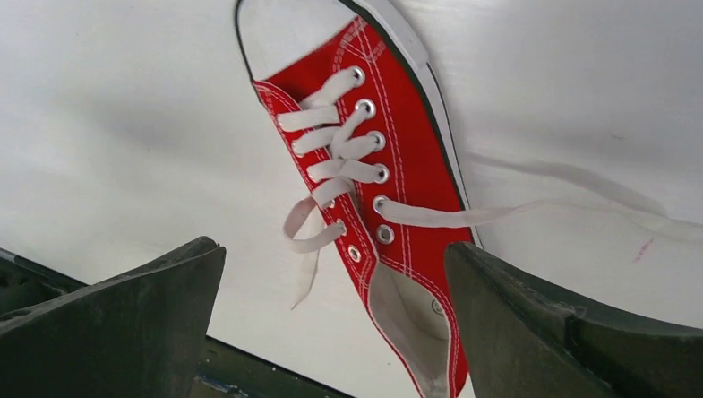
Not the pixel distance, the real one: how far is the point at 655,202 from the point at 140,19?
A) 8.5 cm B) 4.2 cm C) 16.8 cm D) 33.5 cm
D)
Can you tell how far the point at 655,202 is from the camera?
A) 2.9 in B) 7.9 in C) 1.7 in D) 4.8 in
B)
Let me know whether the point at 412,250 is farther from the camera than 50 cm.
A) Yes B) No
B)
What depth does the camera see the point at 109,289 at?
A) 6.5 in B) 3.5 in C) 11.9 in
B)
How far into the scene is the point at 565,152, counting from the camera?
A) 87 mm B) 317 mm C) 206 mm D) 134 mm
C)
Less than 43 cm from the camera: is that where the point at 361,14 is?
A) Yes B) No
A)
